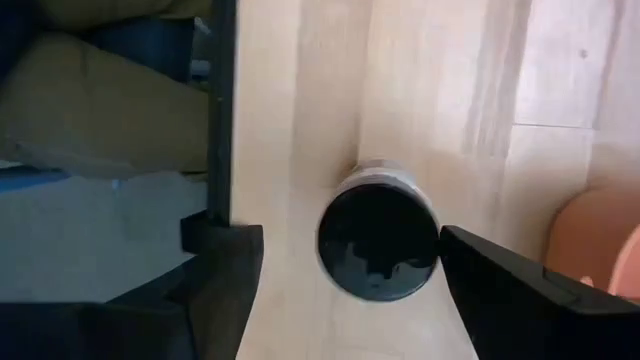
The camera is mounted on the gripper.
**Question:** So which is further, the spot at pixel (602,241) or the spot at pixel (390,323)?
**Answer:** The spot at pixel (390,323) is further.

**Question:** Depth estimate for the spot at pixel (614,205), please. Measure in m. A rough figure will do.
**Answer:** Estimated at 0.16 m.

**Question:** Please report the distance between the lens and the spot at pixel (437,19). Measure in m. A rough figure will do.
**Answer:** Roughly 0.20 m from the viewpoint.

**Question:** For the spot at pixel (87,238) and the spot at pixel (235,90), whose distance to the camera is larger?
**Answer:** The spot at pixel (87,238) sits farther back.

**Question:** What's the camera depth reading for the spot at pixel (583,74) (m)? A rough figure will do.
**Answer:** Approximately 0.19 m.

